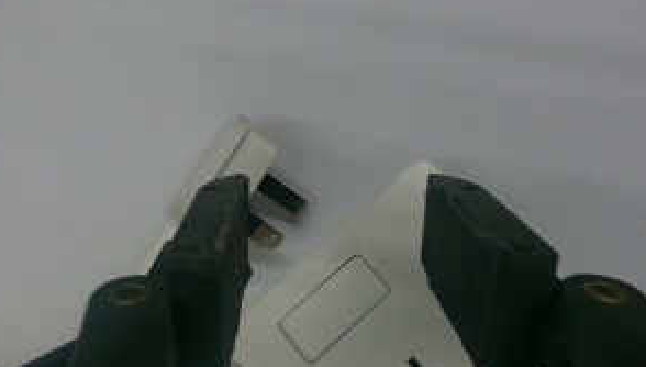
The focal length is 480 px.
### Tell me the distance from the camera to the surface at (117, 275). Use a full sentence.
In this image, the depth of the surface at (117, 275) is roughly 158 mm.

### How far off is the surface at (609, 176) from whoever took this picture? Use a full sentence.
Looking through the camera, the surface at (609, 176) is about 157 mm away.

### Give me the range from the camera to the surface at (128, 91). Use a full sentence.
The camera sees the surface at (128, 91) at a depth of 176 mm.

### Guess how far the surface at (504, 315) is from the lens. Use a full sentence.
In camera coordinates, the surface at (504, 315) has a depth of 76 mm.

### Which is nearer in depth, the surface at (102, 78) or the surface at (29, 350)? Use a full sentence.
Comparing how far the surface at (102, 78) and the surface at (29, 350) are from the camera, the nearer is the surface at (29, 350).

